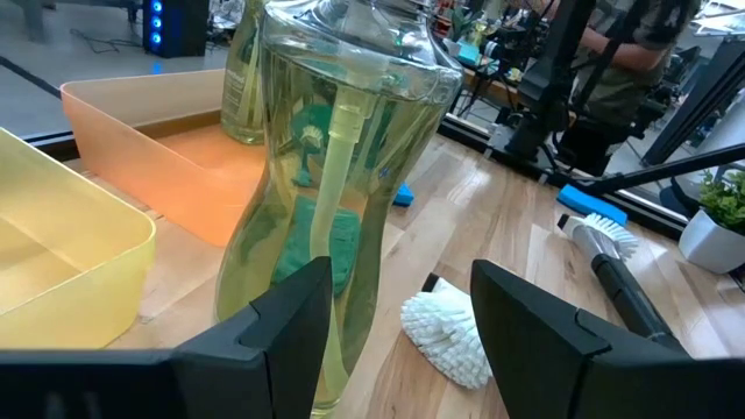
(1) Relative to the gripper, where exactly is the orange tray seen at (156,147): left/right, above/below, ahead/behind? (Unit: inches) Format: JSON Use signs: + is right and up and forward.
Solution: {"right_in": -6.8, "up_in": 0.2, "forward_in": 7.0}
